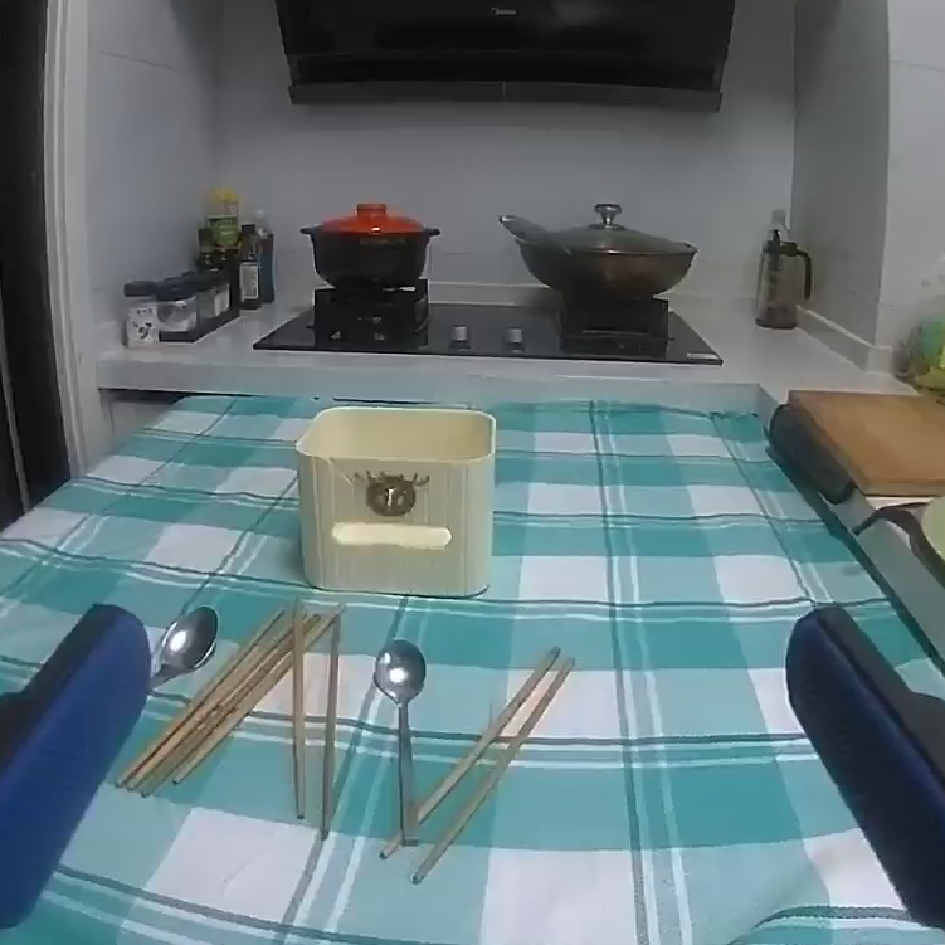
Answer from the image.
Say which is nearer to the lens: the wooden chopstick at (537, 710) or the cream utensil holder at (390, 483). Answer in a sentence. The wooden chopstick is the nearer one.
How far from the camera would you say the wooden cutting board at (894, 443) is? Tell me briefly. 75.0 centimetres from the camera.
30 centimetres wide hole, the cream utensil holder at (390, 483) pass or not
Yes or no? Yes.
